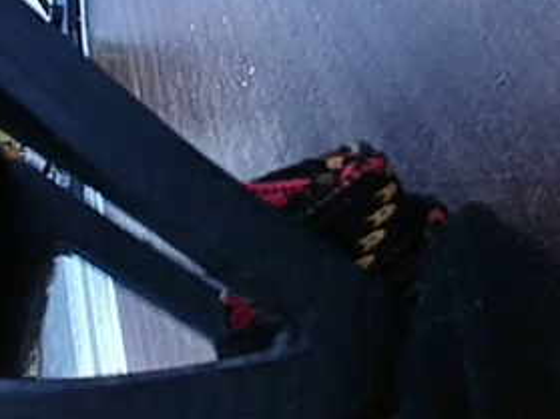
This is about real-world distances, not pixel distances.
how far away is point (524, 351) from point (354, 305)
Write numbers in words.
three centimetres
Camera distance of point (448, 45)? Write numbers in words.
eleven centimetres
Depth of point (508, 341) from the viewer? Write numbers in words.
nine centimetres
